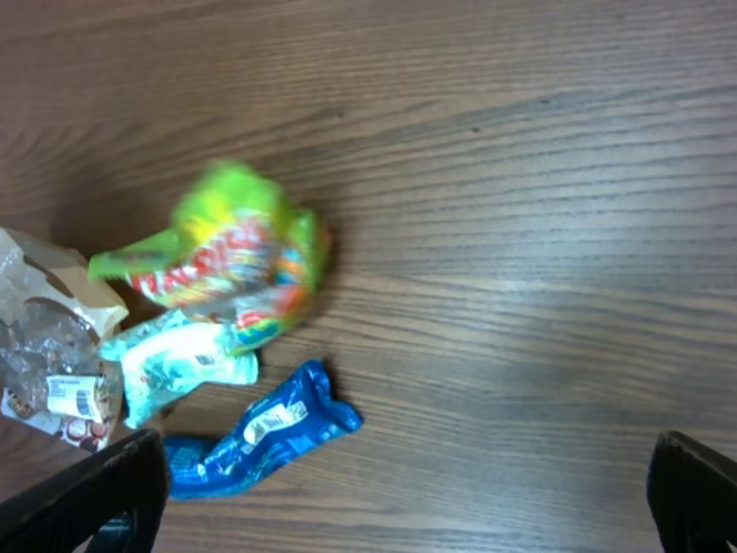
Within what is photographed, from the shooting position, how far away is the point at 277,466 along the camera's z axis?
0.362 m

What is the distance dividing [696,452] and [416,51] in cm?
32.2

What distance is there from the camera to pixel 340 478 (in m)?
0.367

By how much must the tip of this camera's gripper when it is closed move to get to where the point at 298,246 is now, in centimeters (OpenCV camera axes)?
(-4.9, -5.3, 21.4)

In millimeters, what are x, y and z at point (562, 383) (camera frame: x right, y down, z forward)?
(123, 67, 305)

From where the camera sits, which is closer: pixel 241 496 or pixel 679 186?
pixel 679 186

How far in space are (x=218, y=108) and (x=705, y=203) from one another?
1.160ft

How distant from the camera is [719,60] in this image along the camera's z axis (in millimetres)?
269

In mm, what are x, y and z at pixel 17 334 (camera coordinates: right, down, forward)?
(-278, 46, 415)

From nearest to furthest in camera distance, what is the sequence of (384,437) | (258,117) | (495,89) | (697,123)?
1. (697,123)
2. (495,89)
3. (384,437)
4. (258,117)

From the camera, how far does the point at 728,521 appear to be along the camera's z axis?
0.226 feet

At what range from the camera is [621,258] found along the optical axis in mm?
291

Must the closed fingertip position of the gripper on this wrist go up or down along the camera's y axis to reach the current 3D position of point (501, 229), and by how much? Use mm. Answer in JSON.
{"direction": "up", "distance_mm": 65}

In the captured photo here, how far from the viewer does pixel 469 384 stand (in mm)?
328

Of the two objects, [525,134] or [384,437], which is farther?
[384,437]

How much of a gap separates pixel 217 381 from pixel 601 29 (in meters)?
0.354

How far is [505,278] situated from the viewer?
1.044ft

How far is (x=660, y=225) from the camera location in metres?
0.282

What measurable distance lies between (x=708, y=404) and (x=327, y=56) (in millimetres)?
341

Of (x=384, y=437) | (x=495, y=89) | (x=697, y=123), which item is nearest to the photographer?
(x=697, y=123)

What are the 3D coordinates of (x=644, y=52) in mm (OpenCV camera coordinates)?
(166, -134, 285)

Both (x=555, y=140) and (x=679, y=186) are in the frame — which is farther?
(x=555, y=140)

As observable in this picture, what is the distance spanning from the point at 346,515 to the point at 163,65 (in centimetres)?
38.9

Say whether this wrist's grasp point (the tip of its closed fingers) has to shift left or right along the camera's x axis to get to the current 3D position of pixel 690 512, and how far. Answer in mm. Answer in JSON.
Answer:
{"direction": "right", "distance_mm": 46}

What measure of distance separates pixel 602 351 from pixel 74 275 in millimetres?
387

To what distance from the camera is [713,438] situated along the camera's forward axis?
27.2cm

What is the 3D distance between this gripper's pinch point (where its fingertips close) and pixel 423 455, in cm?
26.4
